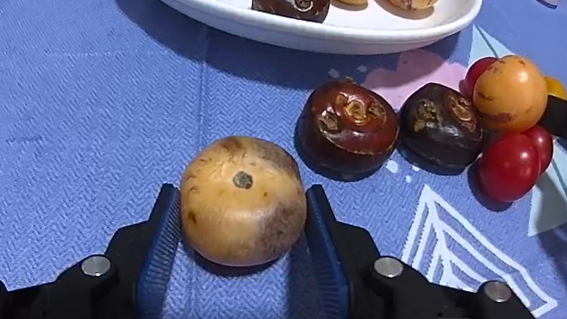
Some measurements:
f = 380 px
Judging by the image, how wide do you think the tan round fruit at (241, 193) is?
The span of the tan round fruit at (241, 193) from edge to edge is 0.039 m.
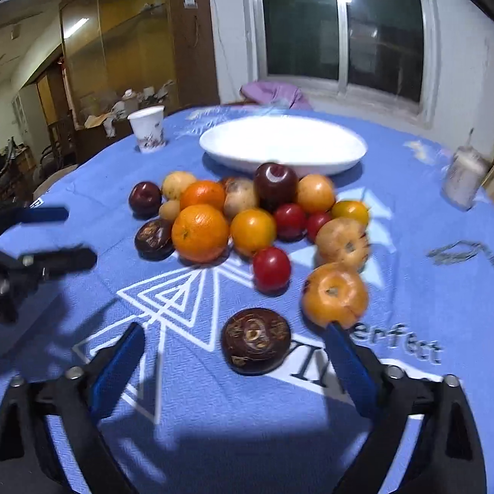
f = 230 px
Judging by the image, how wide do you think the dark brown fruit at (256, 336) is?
The span of the dark brown fruit at (256, 336) from edge to edge is 0.040 m.
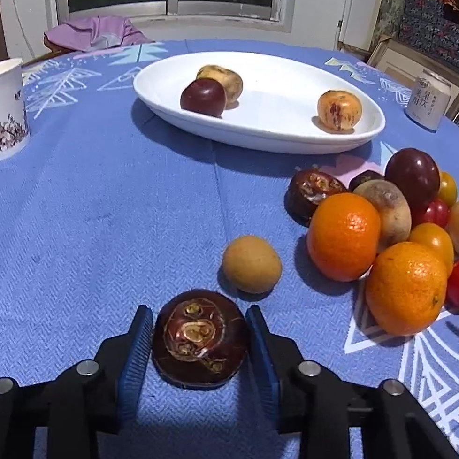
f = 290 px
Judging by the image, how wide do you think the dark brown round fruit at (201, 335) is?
The span of the dark brown round fruit at (201, 335) from edge to edge is 0.037 m.
